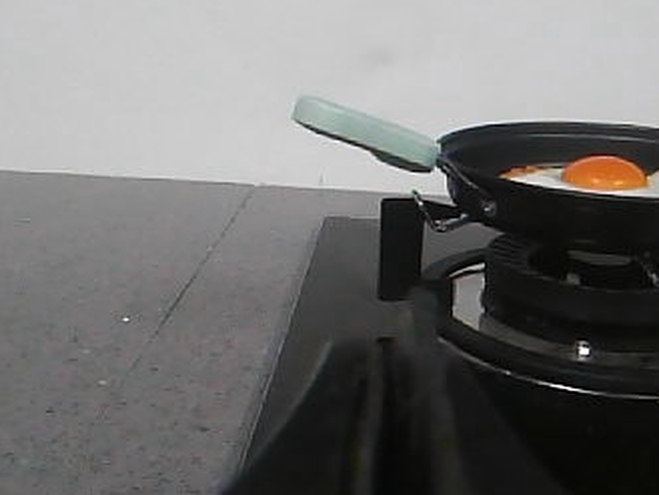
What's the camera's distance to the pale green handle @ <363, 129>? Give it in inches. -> The pale green handle @ <363, 129> lies at roughly 14.8in from the camera.
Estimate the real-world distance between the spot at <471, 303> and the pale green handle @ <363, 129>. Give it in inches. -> As the crow flies, the spot at <471, 303> to the pale green handle @ <363, 129> is 4.9in.
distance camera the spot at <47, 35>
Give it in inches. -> The spot at <47, 35> lies at roughly 28.9in from the camera.
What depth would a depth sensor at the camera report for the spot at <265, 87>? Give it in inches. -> The camera depth at the spot at <265, 87> is 28.9in.
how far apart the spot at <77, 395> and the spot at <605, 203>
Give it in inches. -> Between the spot at <77, 395> and the spot at <605, 203>, the distance is 8.6in.
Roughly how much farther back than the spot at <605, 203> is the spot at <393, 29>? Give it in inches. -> How much farther the spot at <393, 29> is than the spot at <605, 203> from the camera: 13.5in.
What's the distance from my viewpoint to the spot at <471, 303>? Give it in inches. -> Seen from the camera, the spot at <471, 303> lies at a depth of 18.2in.
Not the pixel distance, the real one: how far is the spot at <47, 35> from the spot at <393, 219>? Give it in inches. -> The distance of the spot at <47, 35> from the spot at <393, 219> is about 15.7in.
